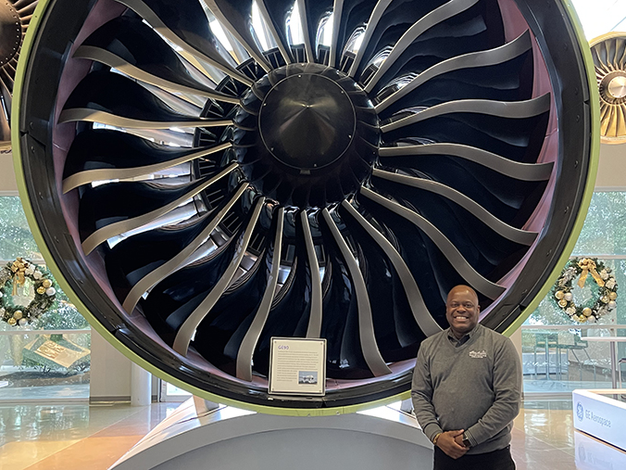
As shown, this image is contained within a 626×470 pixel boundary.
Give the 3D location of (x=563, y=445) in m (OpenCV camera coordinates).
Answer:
(2.49, 2.09, 5.67)

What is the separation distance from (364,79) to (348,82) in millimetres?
151

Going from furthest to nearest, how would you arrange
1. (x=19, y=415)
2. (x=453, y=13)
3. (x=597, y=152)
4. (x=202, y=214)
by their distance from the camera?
(x=19, y=415), (x=202, y=214), (x=453, y=13), (x=597, y=152)

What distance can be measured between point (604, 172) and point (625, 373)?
3413 millimetres

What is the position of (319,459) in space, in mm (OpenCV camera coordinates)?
(27, 869, 2207)

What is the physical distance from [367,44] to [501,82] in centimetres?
52

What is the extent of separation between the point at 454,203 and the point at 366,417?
901mm

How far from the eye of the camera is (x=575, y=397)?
6.51 meters

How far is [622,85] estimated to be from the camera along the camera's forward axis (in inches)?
193

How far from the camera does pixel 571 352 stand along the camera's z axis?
9.49 meters

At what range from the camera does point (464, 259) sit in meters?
2.03

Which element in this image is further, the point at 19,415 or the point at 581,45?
the point at 19,415

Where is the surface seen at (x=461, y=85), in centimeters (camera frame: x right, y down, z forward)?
(58, -59, 224)

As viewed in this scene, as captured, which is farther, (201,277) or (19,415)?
(19,415)

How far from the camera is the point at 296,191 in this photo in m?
2.24

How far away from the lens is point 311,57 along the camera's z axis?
84.6 inches

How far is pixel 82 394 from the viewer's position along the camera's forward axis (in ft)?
29.8

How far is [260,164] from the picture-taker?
7.24 ft

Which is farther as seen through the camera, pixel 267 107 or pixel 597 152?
pixel 267 107

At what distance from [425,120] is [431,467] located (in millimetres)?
1388

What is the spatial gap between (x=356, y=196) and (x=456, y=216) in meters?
0.40

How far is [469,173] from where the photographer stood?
2263 mm

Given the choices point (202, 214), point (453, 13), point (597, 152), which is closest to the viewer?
point (597, 152)
